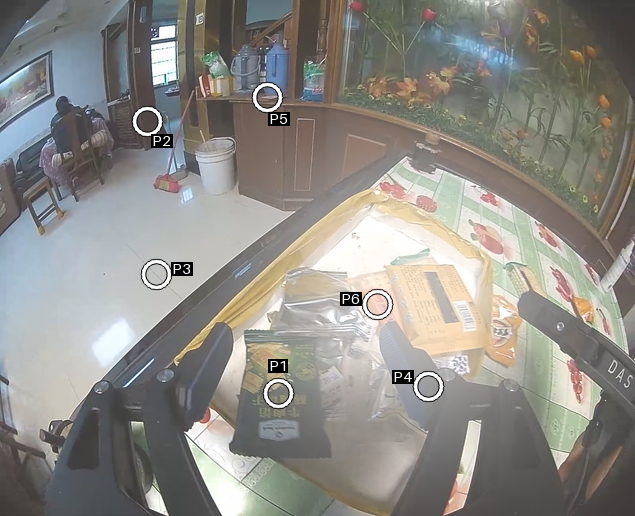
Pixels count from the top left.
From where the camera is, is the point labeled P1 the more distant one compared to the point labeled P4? Yes
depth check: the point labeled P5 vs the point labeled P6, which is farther The point labeled P5
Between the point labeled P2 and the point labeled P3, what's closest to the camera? The point labeled P3
